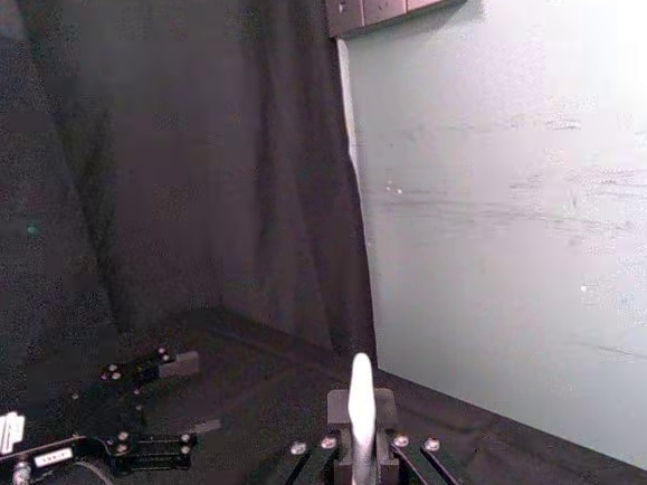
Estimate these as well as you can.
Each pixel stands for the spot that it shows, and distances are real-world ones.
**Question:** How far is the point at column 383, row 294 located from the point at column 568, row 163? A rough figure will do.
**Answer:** 17 in

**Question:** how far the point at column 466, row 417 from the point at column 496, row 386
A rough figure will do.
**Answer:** 15 in

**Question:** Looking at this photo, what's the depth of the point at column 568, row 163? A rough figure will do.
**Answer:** 24 in

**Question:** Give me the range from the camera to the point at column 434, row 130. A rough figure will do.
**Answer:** 30 in

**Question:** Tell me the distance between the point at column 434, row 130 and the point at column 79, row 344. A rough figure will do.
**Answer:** 27 in

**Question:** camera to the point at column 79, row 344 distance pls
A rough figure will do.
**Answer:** 29 in

